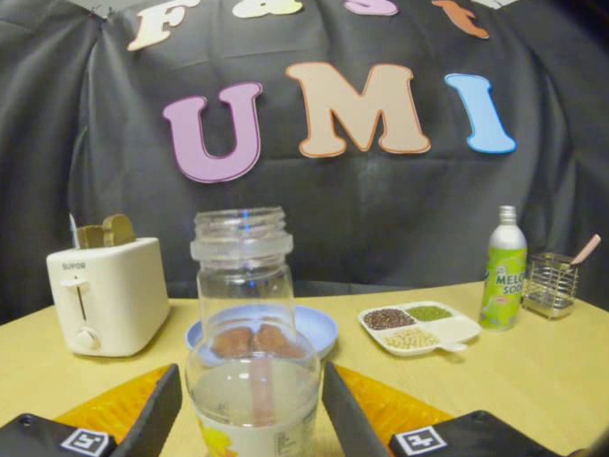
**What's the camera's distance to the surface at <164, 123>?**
77.2 cm.

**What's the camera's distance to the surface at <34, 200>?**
59.9 cm.

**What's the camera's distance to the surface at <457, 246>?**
70.9 cm.

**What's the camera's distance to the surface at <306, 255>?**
76.0 cm.

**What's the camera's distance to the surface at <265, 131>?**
74.1 cm.

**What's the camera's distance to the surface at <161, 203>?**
78.8 cm.

